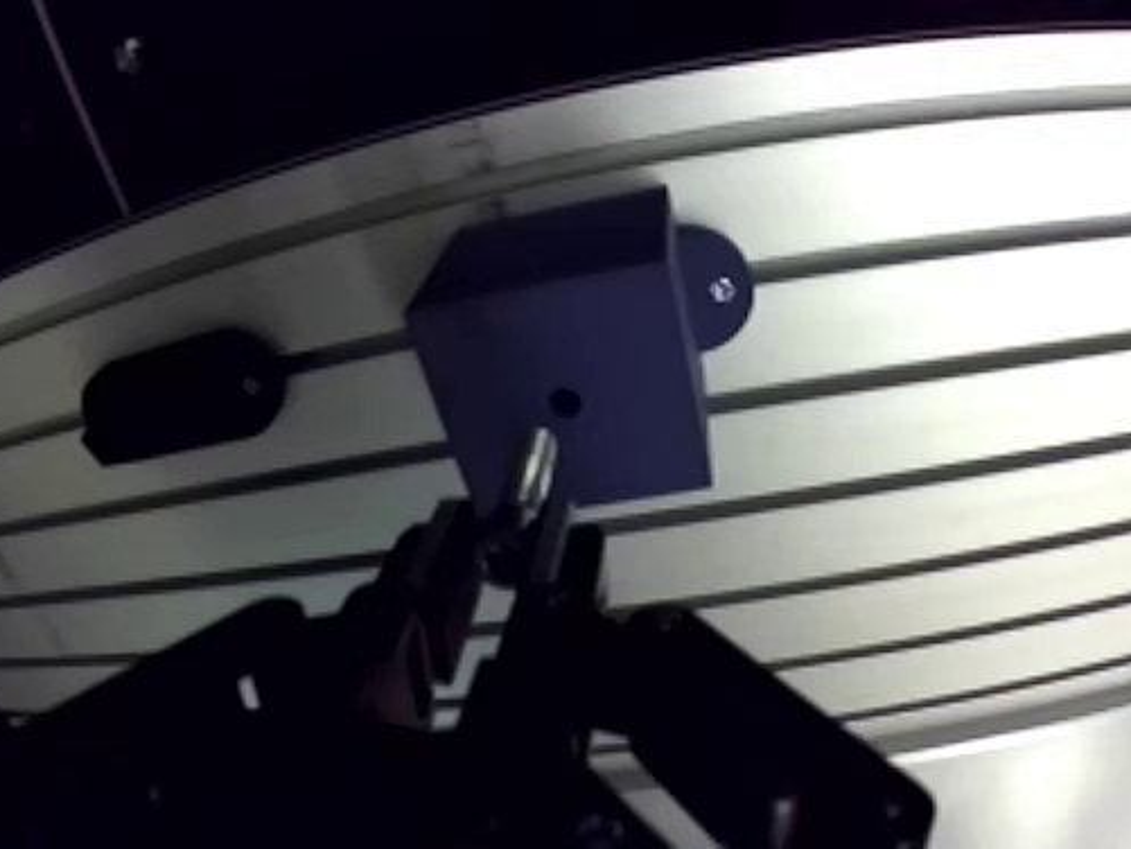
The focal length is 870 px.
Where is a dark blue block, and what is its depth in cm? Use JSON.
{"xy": [547, 310], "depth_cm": 23.0}
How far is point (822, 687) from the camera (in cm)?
41.8
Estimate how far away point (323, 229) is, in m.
0.292
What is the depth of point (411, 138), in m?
0.268
